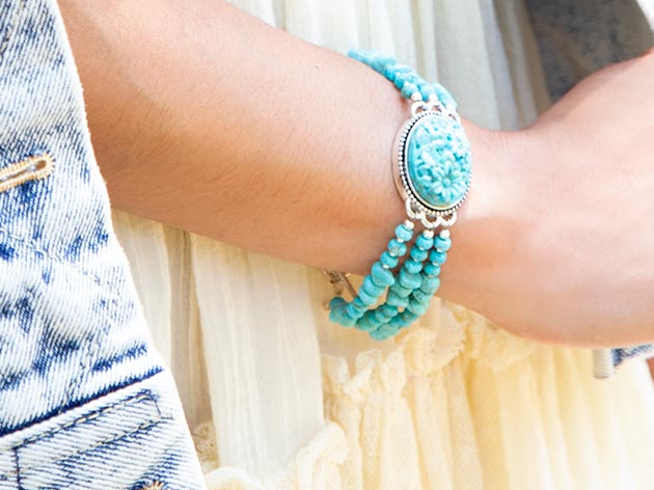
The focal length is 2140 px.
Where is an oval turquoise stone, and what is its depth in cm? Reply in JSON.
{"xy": [438, 161], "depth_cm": 50.1}
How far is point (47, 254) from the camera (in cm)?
45.2
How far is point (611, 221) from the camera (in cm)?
52.3
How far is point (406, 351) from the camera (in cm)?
55.1
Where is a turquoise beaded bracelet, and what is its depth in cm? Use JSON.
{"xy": [424, 201], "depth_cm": 50.2}
